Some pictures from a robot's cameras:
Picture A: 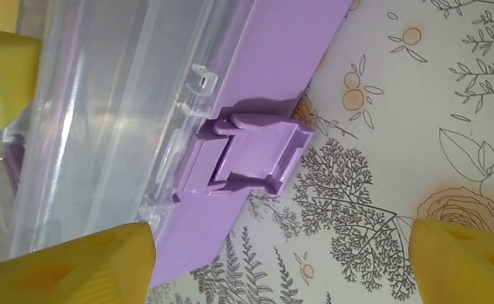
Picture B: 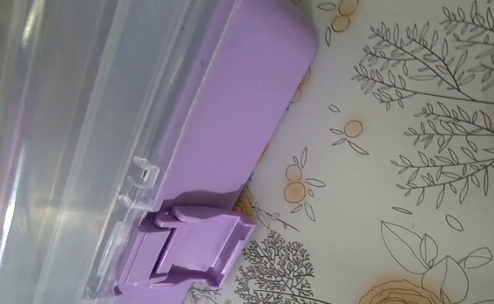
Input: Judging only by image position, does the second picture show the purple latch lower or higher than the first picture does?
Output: Lower.
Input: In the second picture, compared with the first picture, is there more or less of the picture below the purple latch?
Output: Less.
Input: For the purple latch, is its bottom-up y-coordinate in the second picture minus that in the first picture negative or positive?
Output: Negative.
